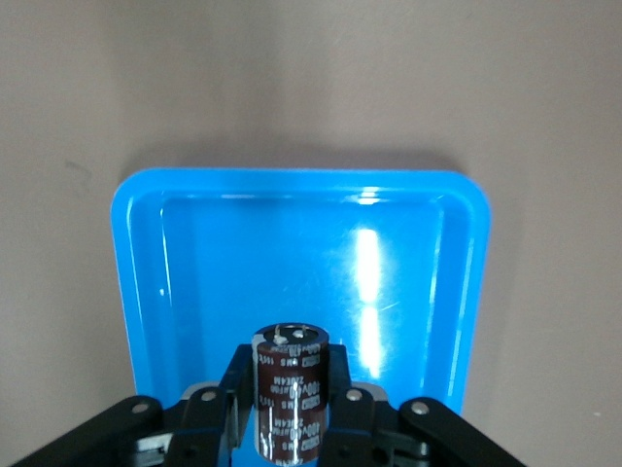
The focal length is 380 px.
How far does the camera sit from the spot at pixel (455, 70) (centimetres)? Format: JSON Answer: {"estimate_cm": 26.0}
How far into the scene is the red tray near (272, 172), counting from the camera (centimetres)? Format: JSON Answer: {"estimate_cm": null}
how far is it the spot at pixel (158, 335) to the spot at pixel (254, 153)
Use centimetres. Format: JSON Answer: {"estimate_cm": 16.3}
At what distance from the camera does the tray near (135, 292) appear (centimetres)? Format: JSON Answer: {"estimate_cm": 27.4}
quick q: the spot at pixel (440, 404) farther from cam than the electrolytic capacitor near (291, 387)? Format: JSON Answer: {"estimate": false}
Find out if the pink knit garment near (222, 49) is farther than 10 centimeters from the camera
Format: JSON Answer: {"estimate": null}
